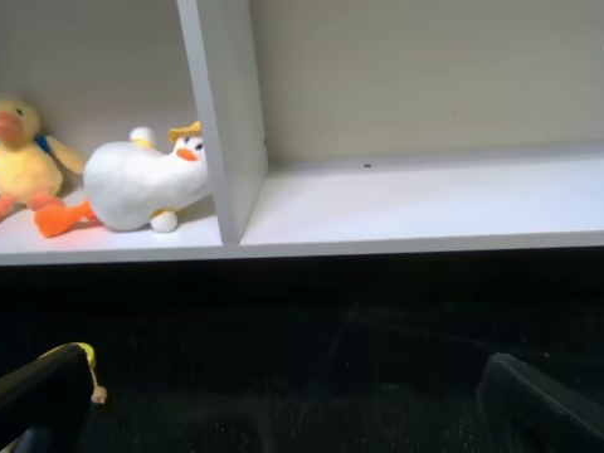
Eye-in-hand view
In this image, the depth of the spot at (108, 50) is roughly 41.2 centimeters.
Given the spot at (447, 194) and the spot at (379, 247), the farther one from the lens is the spot at (447, 194).
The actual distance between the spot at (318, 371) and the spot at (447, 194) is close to 18.7 centimeters.
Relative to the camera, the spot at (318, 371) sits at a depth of 31.9 centimeters.
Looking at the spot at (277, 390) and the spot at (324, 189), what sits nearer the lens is the spot at (277, 390).
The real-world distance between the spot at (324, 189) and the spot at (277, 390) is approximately 18.8 centimeters.
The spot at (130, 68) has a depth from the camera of 41.8 centimeters.
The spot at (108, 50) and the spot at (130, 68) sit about 2.6 centimeters from each other.
